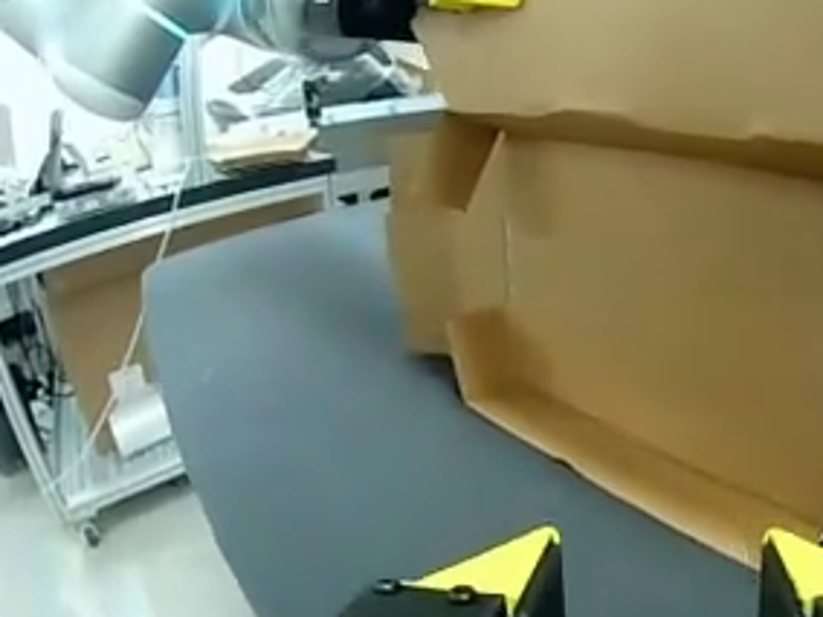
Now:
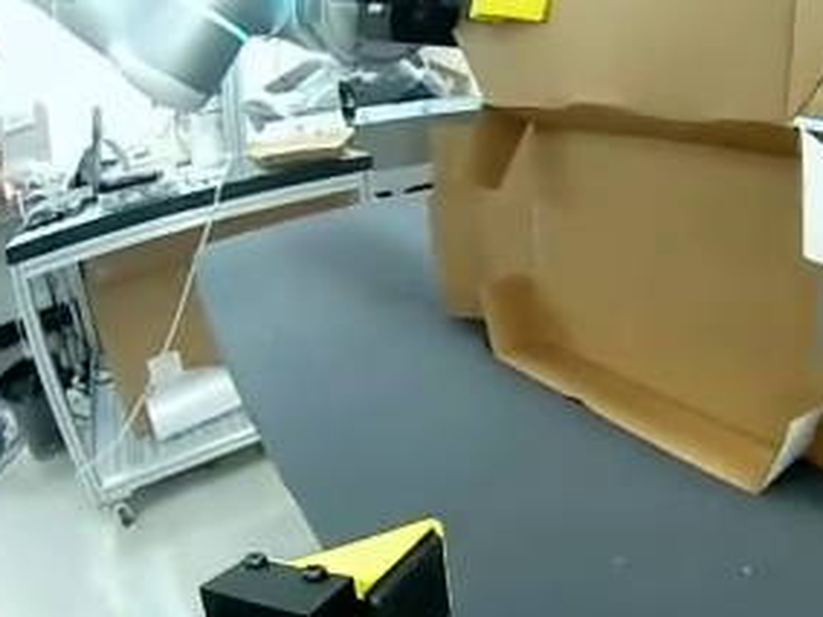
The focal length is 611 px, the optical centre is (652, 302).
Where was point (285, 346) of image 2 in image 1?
[230, 388]
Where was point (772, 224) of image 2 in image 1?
[816, 265]
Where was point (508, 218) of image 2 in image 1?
[478, 242]
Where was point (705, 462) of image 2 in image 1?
[727, 543]
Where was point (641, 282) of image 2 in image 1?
[640, 323]
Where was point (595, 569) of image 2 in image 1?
out of view
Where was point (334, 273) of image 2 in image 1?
[287, 297]
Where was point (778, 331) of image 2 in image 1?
[811, 389]
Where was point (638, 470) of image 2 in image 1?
[646, 554]
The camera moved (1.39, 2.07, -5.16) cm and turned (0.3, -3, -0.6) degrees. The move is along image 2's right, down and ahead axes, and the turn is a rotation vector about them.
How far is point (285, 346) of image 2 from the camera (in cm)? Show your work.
Match in image 1: (230, 388)
Lens distortion: too large to triangulate
Depth by eye: about 36.6 cm
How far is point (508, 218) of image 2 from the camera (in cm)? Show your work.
Match in image 1: (478, 242)
Lens distortion: small
Corrected for the turn = (478, 242) rotated by (-0.3, 3, 0.6) degrees = (513, 244)
Parallax in y = 244 - 218 = 26 px
Pixels from centre = 244 - 302 = -58 px
Depth = (focal length * move down - pixels from centre * move ahead) / parallax = (611 * 2.07 - (-58) * (-5.16)) / 26 = (1264.77 - 299.28) / 26 = 965.49 / 26 = 37.1 cm
